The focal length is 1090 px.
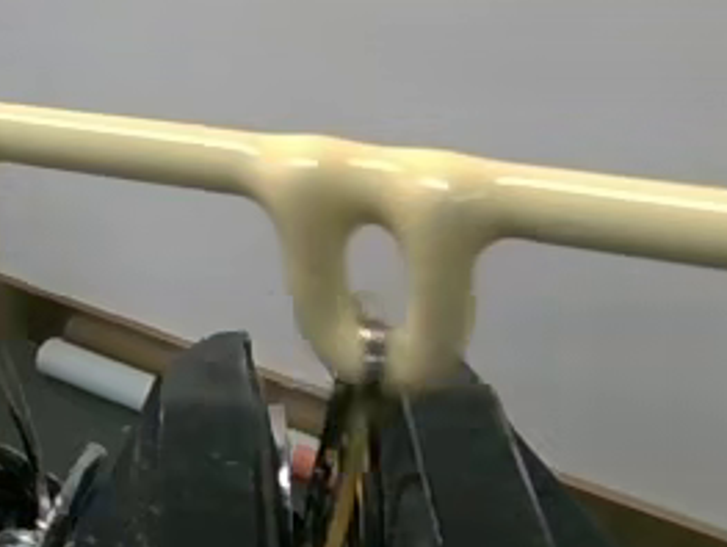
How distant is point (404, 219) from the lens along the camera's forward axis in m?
0.081

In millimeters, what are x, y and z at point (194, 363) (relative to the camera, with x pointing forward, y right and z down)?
(83, -13, 7)

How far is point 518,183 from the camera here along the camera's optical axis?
0.078 metres

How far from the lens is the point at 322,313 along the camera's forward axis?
0.086 meters

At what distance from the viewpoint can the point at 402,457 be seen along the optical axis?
79mm

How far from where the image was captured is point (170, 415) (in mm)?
78

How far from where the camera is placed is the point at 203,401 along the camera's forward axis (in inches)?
3.09

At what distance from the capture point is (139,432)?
79 millimetres

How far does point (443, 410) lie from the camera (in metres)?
0.080

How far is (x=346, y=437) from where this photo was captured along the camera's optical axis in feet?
0.282
